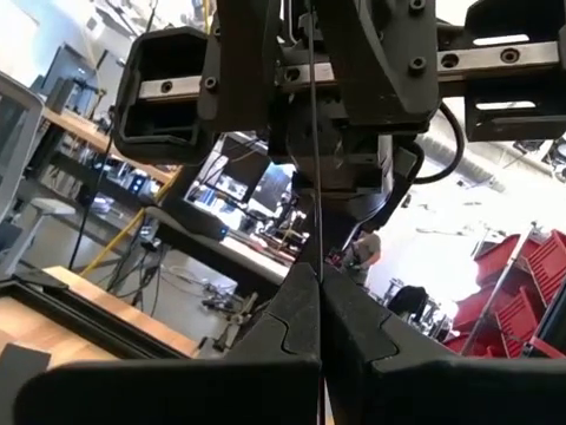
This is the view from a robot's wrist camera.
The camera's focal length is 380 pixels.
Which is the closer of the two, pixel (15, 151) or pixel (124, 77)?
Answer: pixel (124, 77)
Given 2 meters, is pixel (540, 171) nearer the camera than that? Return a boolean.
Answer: false
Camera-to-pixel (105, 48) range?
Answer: 4.10 meters
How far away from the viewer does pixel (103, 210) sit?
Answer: 3.23 meters
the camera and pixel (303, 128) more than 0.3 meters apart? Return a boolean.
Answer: false
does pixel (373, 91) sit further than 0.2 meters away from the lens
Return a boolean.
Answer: false
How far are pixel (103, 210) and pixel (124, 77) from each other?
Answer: 3.37 meters
